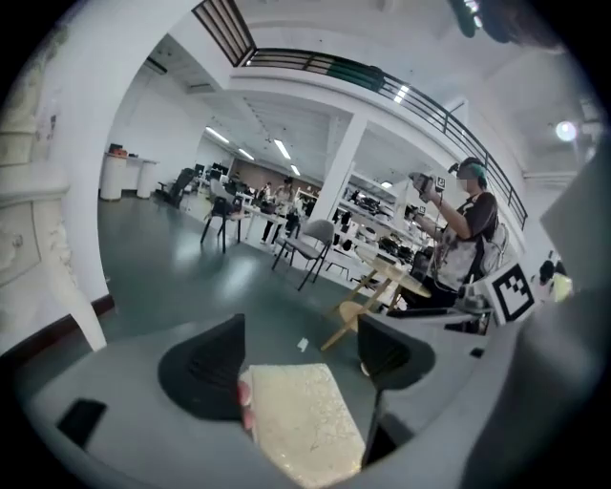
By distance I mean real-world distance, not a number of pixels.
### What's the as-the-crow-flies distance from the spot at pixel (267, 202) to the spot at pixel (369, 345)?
2.67 m

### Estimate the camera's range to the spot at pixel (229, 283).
1.17 m

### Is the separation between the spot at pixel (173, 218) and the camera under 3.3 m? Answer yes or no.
yes

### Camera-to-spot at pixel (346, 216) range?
2.48 m

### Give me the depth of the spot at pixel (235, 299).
1.02 m

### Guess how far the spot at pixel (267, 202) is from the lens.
2.51 m

